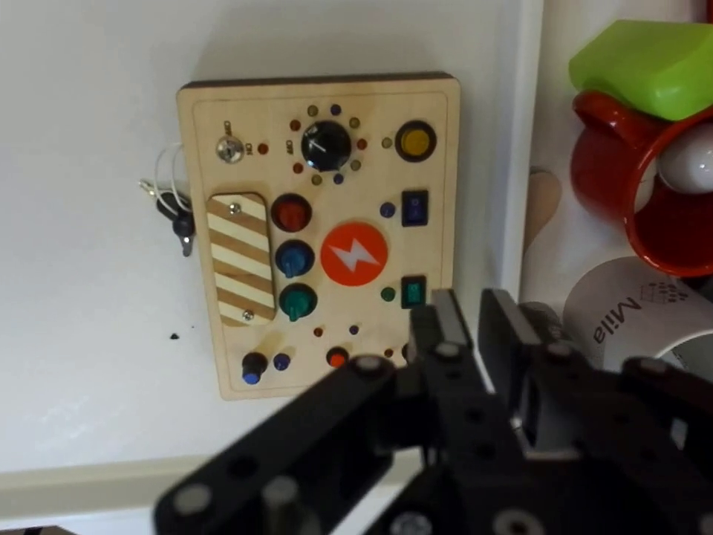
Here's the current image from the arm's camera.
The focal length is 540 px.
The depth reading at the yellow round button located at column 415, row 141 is 29.7 centimeters.
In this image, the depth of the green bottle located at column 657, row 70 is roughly 24.4 centimeters.
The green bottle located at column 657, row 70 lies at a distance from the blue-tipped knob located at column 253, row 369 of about 26.5 centimeters.
